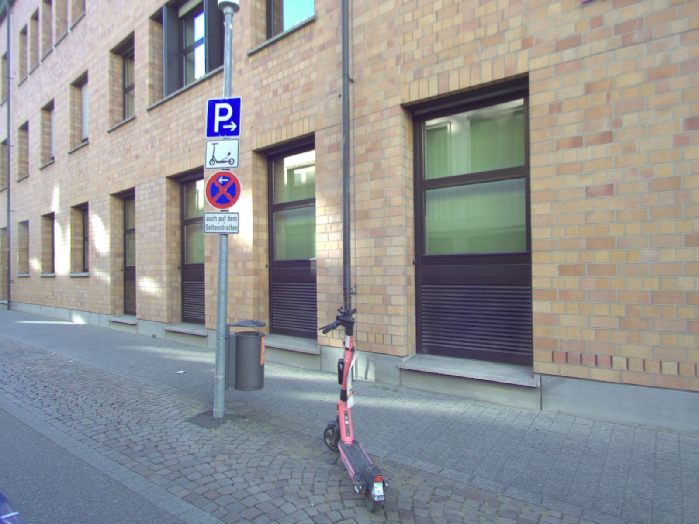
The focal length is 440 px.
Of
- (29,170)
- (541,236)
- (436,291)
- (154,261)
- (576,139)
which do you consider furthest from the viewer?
(29,170)

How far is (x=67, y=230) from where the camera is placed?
13.2 m

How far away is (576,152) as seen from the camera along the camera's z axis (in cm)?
453

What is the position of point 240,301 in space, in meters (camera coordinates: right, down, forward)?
(-1.93, 0.68, 7.59)

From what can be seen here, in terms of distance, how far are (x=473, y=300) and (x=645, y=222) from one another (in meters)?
1.90

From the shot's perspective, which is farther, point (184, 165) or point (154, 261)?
point (154, 261)

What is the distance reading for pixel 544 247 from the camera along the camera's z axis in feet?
15.3

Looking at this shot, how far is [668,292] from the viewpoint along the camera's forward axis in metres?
4.11

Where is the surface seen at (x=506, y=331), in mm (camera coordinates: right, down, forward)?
(1829, 792, 5245)

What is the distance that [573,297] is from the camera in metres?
4.51

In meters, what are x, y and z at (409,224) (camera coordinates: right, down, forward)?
(0.76, -0.47, 5.61)

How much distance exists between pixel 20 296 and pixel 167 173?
40.0 feet

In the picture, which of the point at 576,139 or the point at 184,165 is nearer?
the point at 576,139

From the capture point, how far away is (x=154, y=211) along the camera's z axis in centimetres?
956

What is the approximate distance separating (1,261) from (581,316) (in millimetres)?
22859

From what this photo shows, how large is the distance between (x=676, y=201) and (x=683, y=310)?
37.1 inches

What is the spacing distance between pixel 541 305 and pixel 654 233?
116 cm

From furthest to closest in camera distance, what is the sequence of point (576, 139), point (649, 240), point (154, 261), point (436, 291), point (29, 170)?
point (29, 170) > point (154, 261) > point (436, 291) > point (576, 139) > point (649, 240)

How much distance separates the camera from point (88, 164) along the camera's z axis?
1206 cm

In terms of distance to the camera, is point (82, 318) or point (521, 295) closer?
point (521, 295)

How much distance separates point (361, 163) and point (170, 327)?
228 inches

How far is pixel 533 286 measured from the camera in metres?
5.05

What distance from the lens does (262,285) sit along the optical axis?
7.54 metres
